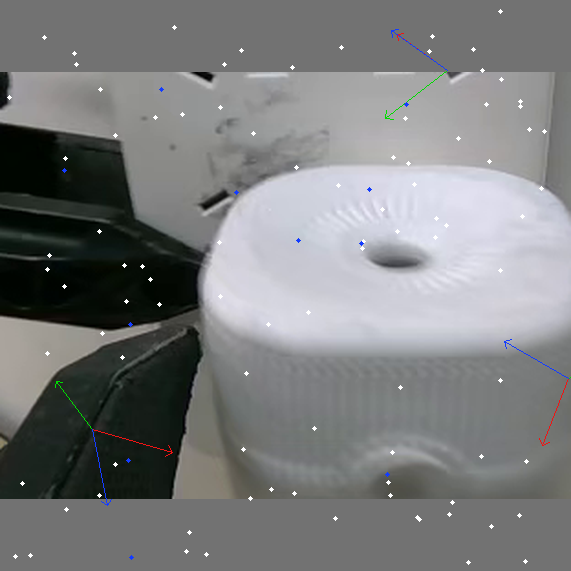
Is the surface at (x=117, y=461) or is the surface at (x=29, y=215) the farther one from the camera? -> the surface at (x=29, y=215)
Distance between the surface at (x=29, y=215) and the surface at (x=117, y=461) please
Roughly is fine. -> ~9 cm
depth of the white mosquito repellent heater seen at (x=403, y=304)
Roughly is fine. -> ~9 cm
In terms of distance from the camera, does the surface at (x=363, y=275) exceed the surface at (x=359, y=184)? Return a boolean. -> false
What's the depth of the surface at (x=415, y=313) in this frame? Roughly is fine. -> ~9 cm
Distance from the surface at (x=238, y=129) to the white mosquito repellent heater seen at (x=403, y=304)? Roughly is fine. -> ~6 cm
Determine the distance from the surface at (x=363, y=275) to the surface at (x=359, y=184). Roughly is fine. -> ~3 cm
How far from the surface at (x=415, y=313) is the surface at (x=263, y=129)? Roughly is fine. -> ~6 cm
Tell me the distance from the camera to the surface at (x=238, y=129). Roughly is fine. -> ~14 cm
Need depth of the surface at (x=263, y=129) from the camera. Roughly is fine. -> ~14 cm
